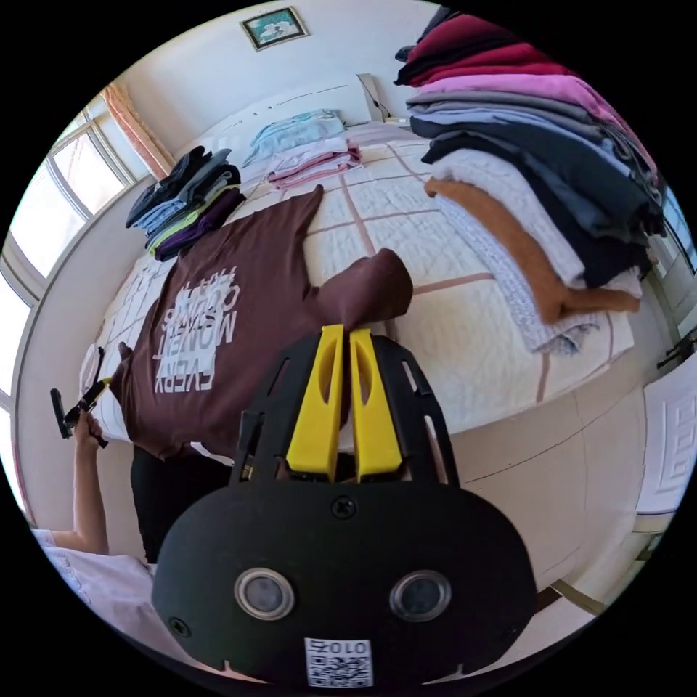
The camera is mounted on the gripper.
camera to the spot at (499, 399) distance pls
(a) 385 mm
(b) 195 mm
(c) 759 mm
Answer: b
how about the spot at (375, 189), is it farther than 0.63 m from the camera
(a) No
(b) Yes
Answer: a
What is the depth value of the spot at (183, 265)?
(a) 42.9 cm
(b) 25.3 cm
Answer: a
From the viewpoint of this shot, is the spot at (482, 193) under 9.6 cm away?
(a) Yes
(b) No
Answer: b
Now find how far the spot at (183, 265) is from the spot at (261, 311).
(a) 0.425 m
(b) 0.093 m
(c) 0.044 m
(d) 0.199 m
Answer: a
